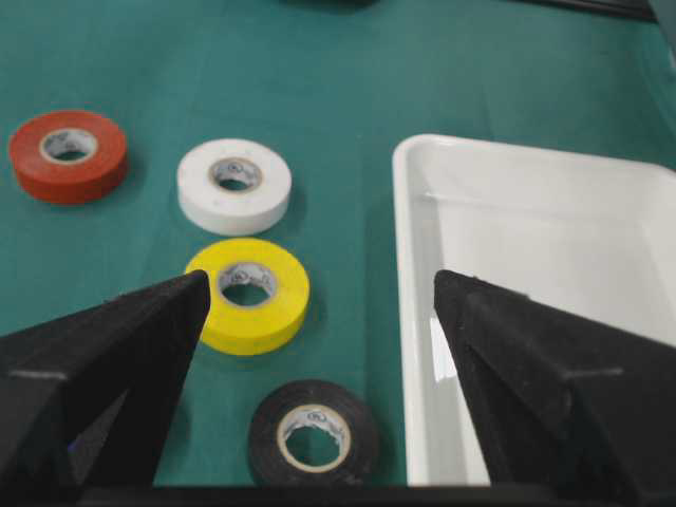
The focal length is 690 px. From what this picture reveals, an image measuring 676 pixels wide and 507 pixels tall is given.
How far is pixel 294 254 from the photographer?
0.441 metres

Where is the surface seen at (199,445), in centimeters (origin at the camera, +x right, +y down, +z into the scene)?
(-6.8, 9.3, 34.7)

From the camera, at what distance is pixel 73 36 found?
21.77 inches

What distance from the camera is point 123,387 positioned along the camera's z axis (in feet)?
0.358

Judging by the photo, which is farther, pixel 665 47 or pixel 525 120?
pixel 665 47

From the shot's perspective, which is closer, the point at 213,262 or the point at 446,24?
the point at 213,262

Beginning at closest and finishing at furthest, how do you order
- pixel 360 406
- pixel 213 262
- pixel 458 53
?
pixel 360 406, pixel 213 262, pixel 458 53

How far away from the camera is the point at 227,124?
513 millimetres

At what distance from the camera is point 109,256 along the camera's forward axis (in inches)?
16.38

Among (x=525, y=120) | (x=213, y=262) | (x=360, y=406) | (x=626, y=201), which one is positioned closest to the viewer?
(x=360, y=406)

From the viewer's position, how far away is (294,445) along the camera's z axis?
0.354 metres

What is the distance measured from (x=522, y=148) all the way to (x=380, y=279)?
0.144m

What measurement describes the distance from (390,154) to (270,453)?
0.875ft

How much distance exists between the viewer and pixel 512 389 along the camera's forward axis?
0.107 m

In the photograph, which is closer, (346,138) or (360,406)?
(360,406)

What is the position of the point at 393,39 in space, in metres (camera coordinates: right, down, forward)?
(0.055, -0.204, 0.627)

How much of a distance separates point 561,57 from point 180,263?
0.437 metres

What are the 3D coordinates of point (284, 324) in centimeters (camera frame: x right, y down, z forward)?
(-2.7, 3.5, 38.3)

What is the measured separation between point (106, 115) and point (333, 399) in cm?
28.0

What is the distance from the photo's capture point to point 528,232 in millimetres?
487

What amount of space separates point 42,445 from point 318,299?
0.336 m

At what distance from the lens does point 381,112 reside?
1.815 feet

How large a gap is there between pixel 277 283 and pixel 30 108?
0.239 m
